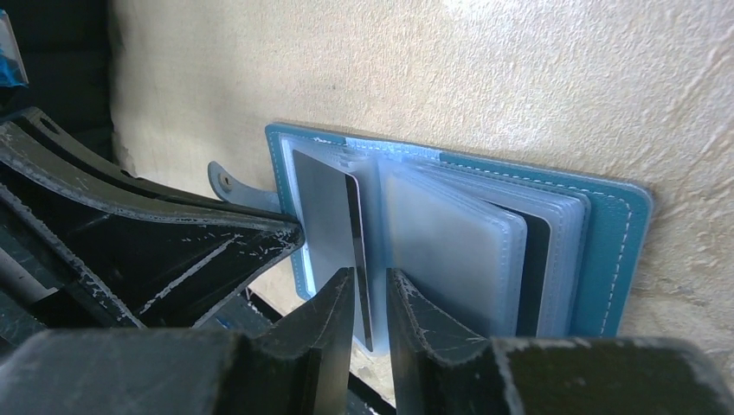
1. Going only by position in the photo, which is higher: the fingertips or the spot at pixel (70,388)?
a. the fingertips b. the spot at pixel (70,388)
a.
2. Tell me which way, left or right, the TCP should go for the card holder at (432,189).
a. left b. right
b.
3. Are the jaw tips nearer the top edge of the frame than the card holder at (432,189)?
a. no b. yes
a.
